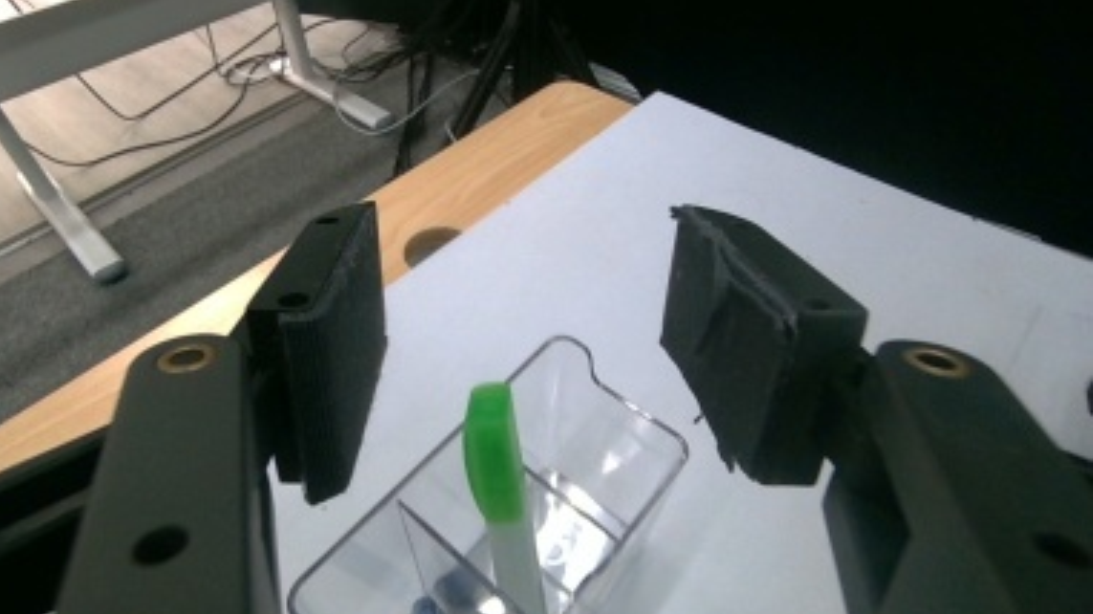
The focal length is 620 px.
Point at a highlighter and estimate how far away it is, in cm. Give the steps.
Position in the image: (491, 431)
Opposite edges: (479, 512), (527, 504)
Size in pixels = √((527 − 479)² + (512 − 504)²) = 49 px
Actual size ≈ 1.6 cm
Distance = focal length × actual size ÷ size in pixels = 620 × 1.6 ÷ 49 = 20.2 cm
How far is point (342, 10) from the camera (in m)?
1.798
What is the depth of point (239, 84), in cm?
181.9
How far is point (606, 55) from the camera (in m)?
1.349
